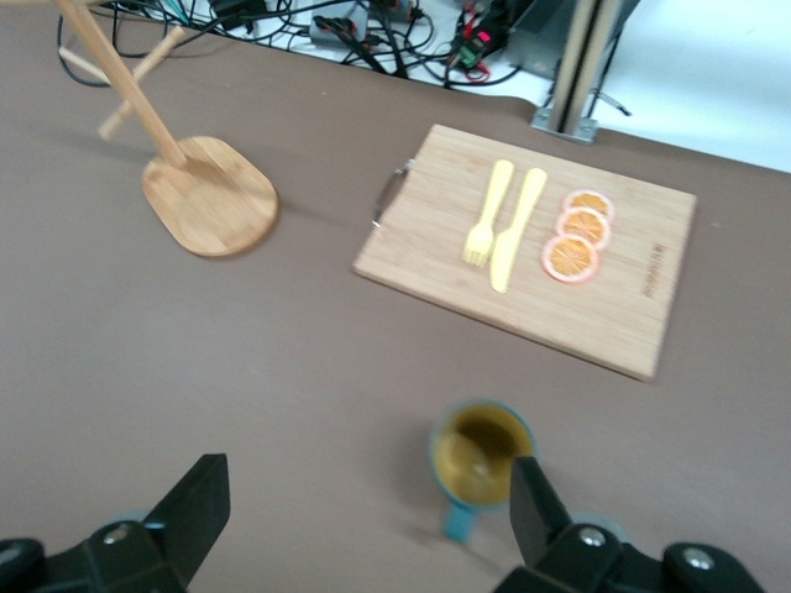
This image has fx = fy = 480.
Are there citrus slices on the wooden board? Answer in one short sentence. Yes, there are citrus slices on the board.
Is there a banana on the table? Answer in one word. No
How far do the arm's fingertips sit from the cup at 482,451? roughly 276 mm
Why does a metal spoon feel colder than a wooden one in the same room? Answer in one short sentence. Metal conducts heat away from your hand faster than wood does.
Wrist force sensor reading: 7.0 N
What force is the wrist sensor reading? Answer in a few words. 7.0 N
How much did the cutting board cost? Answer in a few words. I can't tell from the photo.
